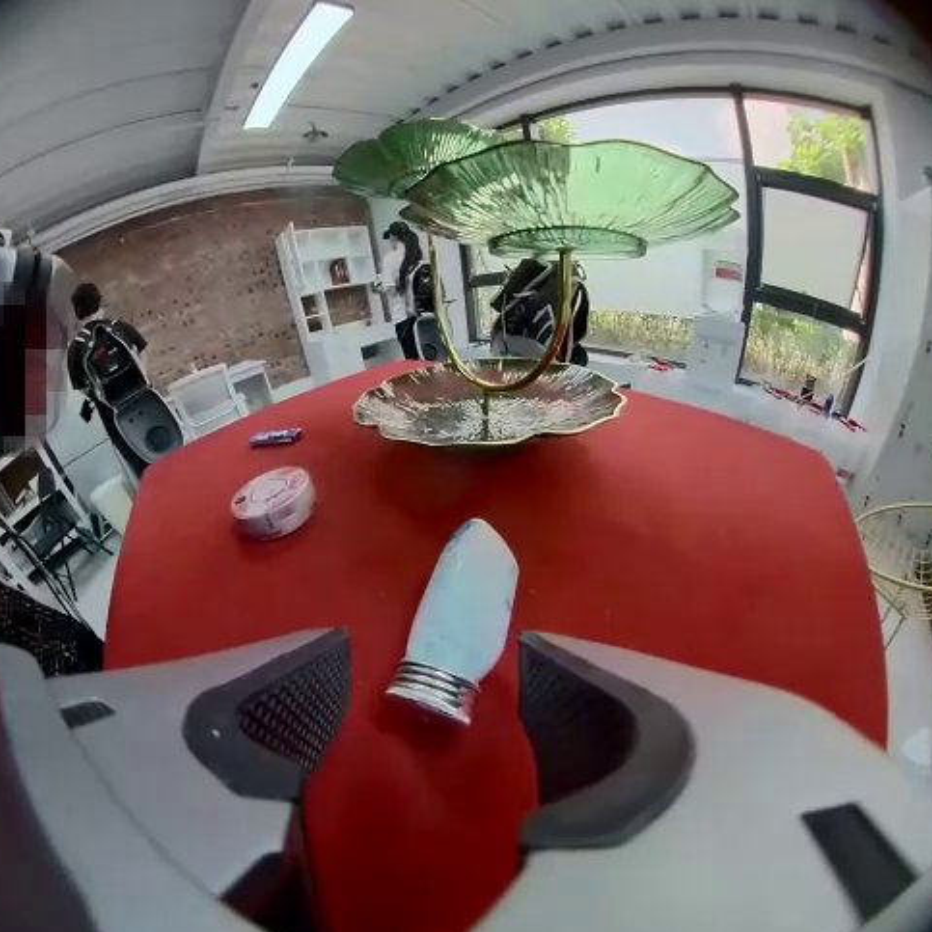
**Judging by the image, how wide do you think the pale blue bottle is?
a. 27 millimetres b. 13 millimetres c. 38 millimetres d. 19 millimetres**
c

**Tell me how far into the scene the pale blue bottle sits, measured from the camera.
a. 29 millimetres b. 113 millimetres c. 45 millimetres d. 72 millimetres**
b

